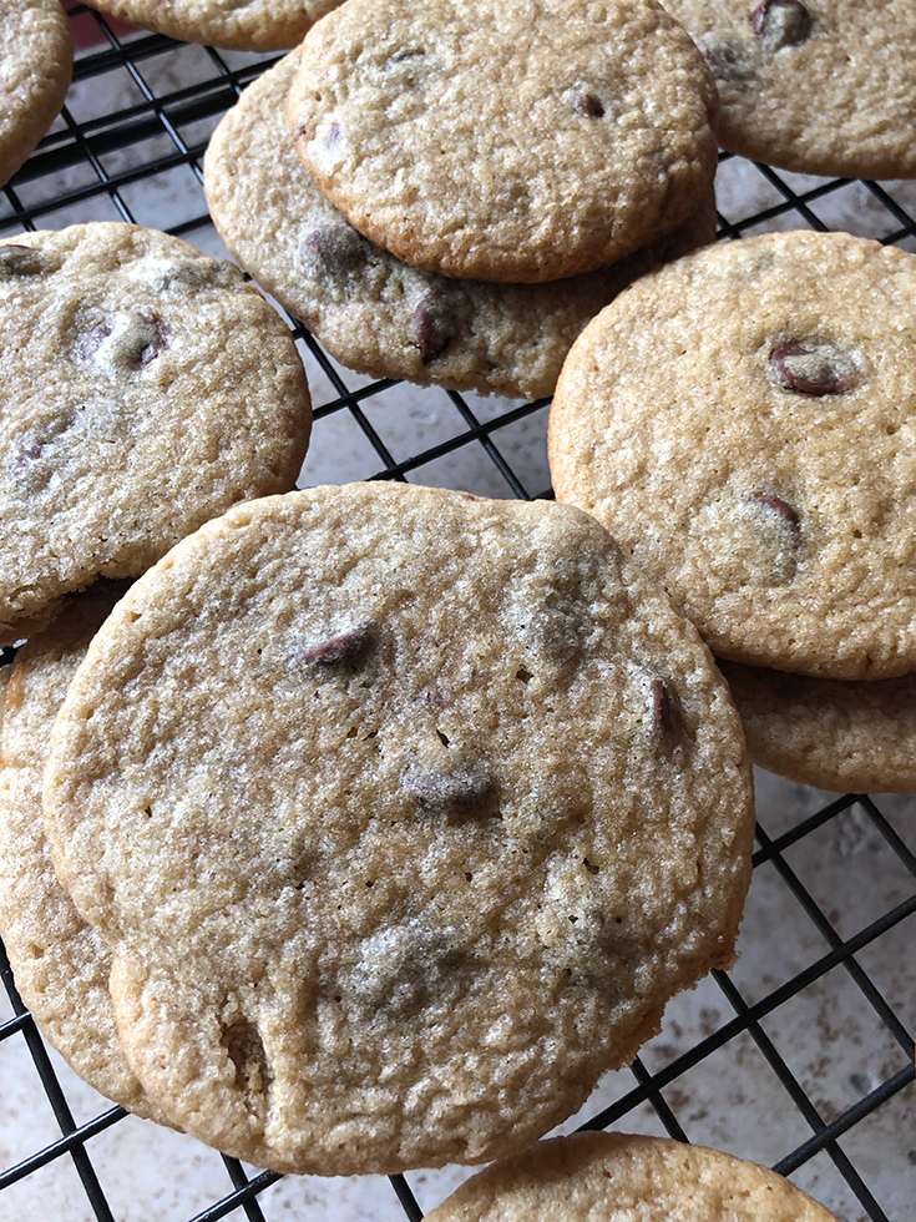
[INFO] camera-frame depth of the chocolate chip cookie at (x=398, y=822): 18 cm
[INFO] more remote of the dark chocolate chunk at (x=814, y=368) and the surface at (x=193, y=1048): The dark chocolate chunk at (x=814, y=368)
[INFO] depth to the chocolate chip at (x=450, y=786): 18 cm
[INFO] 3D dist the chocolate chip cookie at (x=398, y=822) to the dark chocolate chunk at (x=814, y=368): 8 cm
